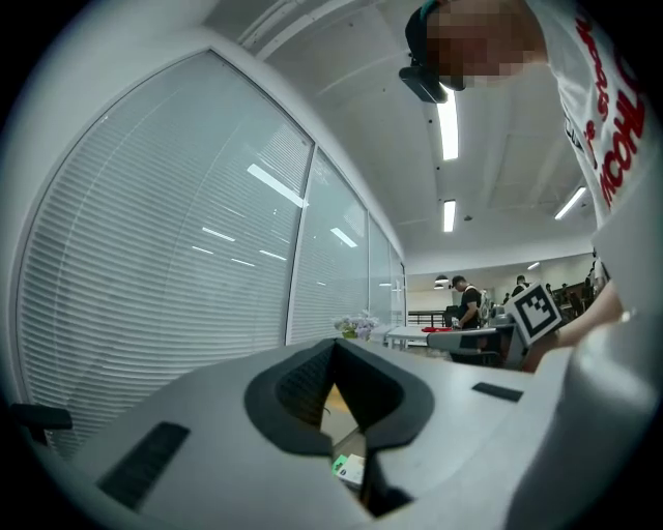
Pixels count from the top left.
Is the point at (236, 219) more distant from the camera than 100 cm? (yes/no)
no

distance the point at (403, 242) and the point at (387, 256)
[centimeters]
220.4 cm

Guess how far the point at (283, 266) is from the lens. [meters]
0.791 m

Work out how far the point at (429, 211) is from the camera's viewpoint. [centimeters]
353.8 cm

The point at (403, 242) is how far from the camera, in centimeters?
442.5 cm

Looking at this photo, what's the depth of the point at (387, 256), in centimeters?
263.0 cm

